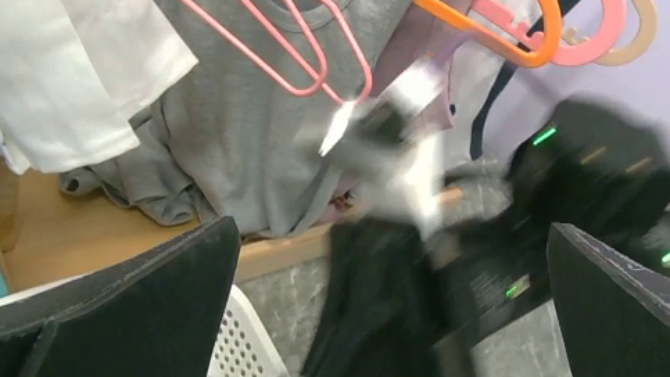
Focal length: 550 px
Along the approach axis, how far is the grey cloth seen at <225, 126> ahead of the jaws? 27 cm.
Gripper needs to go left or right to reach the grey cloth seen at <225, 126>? Left.
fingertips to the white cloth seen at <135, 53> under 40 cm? Yes.
